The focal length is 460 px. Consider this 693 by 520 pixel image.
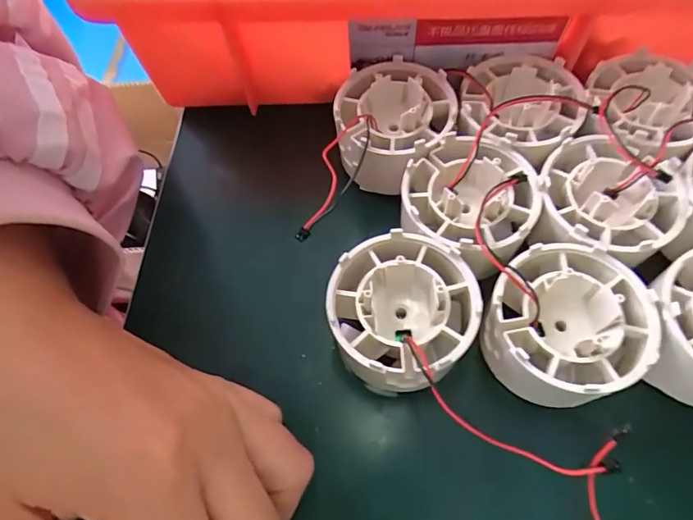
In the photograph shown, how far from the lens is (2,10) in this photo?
0.726 ft

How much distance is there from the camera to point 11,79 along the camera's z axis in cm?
17.5

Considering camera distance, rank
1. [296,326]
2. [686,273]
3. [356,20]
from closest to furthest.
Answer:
1. [686,273]
2. [356,20]
3. [296,326]

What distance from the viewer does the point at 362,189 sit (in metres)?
0.221

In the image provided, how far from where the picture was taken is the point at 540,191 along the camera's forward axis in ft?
0.565

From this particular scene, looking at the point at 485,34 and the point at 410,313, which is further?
the point at 485,34

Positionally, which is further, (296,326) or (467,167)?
(296,326)

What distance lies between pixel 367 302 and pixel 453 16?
0.367 feet

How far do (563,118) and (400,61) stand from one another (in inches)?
2.89

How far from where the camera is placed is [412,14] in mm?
176

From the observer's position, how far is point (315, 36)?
0.190 meters

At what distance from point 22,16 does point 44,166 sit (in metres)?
0.119

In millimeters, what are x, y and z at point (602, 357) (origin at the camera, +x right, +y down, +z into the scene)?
(81, 31, 147)

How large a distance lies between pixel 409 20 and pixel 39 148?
0.144m

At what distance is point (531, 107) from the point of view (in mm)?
185

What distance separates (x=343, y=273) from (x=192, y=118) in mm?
143

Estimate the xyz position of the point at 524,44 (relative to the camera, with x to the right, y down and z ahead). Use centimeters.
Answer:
(7.6, -9.2, 19.9)

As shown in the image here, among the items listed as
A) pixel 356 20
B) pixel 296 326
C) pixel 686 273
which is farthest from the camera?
pixel 296 326

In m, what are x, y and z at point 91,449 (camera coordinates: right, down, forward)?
(-0.059, 0.044, 0.108)

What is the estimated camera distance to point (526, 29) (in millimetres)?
192

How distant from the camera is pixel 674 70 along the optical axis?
0.191 meters

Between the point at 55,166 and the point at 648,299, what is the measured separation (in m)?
0.211

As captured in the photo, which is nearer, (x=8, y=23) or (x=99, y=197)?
(x=99, y=197)
